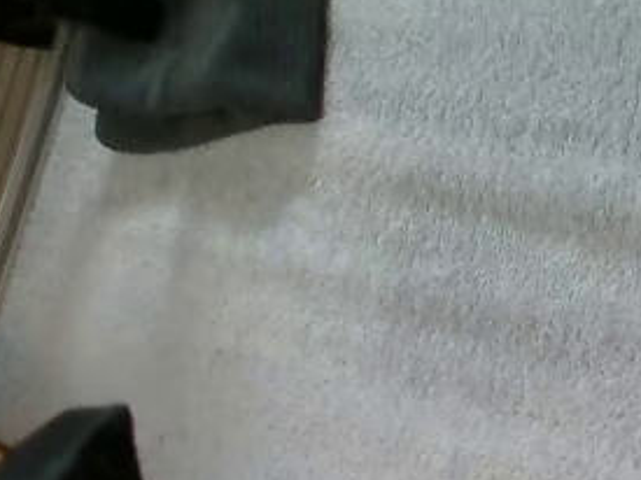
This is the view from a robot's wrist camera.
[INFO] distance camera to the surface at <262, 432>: 51.7 cm
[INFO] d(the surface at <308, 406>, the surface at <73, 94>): 21.0 cm
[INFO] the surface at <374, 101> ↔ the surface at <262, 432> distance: 12.5 cm
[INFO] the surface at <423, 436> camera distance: 46.0 cm
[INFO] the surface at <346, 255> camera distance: 50.7 cm
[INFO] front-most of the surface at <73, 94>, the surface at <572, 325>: the surface at <572, 325>
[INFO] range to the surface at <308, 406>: 50.3 cm
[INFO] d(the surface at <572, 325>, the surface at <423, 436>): 6.6 cm
